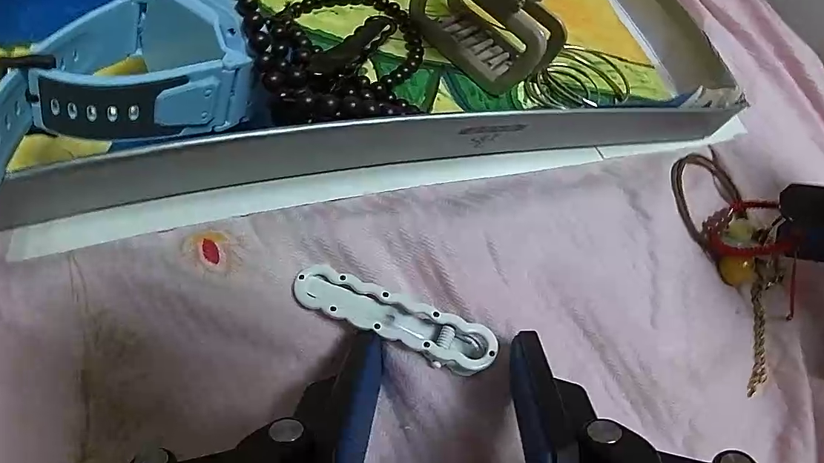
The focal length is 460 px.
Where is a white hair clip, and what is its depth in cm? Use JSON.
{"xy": [394, 310], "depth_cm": 12.1}
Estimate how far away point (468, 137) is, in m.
0.139
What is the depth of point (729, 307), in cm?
16.3
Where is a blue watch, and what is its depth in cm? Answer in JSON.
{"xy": [142, 77], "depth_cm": 8.9}
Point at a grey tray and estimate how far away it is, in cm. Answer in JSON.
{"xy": [364, 155], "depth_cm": 12.9}
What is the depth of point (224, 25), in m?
0.103
